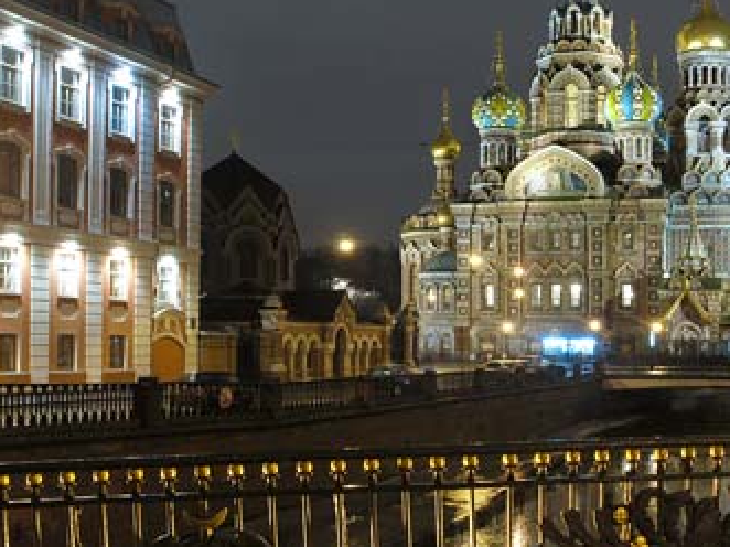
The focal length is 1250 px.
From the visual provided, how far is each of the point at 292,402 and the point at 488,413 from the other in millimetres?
17595

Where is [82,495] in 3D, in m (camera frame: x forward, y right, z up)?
(7.88, -1.72, -1.36)

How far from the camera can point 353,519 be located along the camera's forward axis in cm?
2787

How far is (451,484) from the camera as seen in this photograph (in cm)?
744

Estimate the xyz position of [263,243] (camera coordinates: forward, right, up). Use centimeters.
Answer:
(6878, -547, 162)

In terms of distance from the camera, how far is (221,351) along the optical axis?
52.0 meters

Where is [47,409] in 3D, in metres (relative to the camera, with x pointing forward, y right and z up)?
(25.07, -6.16, -2.65)

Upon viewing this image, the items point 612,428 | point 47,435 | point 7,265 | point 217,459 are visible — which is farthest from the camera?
point 612,428

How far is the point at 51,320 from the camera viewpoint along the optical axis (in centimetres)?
3738

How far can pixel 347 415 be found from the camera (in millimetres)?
35252

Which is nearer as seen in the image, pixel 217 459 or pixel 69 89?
pixel 217 459

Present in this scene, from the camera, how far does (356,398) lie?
37145 millimetres

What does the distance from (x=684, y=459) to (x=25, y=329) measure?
30.8m

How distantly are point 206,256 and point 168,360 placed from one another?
25.6 metres

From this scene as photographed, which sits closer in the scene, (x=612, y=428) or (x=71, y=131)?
(x=71, y=131)

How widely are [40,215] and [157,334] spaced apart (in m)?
7.57

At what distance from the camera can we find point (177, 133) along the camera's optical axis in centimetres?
4484

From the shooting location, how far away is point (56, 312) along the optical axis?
3769 cm

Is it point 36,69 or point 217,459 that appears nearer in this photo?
point 217,459

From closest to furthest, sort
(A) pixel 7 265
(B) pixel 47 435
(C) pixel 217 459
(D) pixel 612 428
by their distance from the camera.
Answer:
1. (C) pixel 217 459
2. (B) pixel 47 435
3. (A) pixel 7 265
4. (D) pixel 612 428

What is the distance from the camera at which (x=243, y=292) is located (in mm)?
64635

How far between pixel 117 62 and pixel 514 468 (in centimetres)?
3501

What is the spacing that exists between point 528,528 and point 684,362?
171 ft
